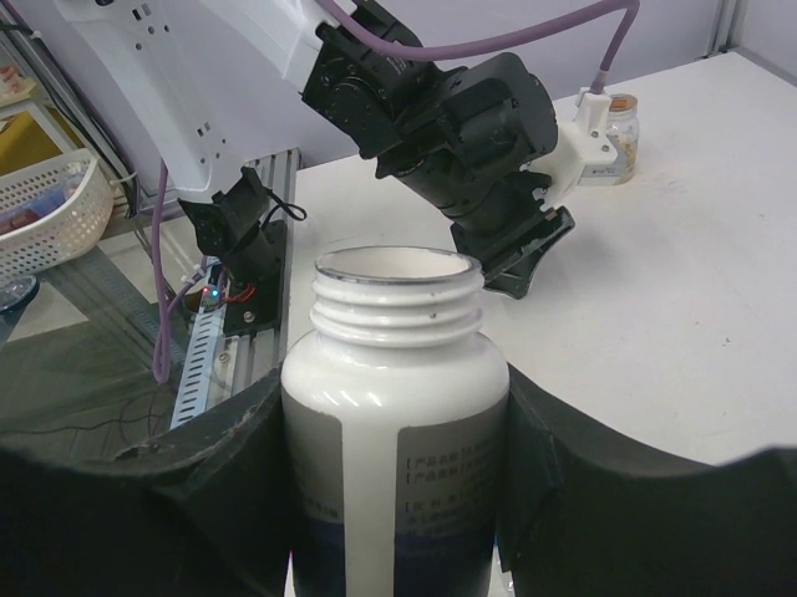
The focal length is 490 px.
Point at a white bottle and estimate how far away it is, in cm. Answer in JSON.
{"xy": [396, 386], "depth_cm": 8.9}
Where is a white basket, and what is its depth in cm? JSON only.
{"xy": [67, 233], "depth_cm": 69.0}
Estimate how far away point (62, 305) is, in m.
0.84
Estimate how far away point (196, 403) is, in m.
0.52
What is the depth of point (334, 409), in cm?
9.0
